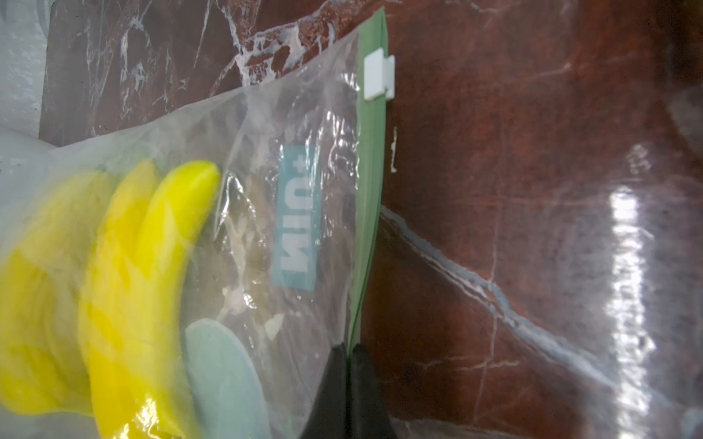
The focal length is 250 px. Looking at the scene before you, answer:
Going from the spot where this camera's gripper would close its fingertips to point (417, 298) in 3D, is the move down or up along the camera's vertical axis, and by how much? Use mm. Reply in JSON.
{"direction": "up", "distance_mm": 22}

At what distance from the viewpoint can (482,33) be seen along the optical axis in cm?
8.7

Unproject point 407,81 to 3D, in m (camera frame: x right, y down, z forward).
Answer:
(0.023, -0.052, 0.100)

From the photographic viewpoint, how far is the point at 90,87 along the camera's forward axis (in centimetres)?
29.5

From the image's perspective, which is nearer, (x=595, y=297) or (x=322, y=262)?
(x=595, y=297)

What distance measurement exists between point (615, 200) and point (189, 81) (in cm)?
24.4

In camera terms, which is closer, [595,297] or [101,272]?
[595,297]

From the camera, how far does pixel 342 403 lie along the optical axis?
6.8 cm

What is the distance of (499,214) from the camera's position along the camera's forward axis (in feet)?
0.268

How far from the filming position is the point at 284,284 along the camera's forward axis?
0.124 m

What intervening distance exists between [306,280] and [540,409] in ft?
0.305

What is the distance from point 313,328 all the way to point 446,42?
0.125 m

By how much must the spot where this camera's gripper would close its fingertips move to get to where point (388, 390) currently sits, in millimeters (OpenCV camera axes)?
(15, 13, 1)

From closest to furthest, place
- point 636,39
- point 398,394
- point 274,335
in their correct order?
point 636,39 < point 398,394 < point 274,335

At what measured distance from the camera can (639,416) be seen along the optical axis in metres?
0.064

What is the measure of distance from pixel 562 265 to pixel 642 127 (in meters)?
0.040

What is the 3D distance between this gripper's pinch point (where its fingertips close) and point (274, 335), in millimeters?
49

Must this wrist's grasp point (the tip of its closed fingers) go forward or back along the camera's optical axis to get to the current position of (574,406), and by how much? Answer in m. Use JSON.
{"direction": "back", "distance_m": 0.025}

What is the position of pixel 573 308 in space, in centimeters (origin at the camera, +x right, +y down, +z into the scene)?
(6.5, 2.5, 7.1)

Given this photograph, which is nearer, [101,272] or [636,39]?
[636,39]

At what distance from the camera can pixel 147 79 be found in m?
0.220

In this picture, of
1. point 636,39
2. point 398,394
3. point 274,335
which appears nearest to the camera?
point 636,39

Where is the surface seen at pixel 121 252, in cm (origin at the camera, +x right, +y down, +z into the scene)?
(-12.4, 1.7, 13.4)

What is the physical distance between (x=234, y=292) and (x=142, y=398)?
0.063 m

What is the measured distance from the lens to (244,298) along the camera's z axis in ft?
0.450

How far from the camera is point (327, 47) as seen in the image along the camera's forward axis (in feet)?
0.397

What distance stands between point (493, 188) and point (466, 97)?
1.28 inches
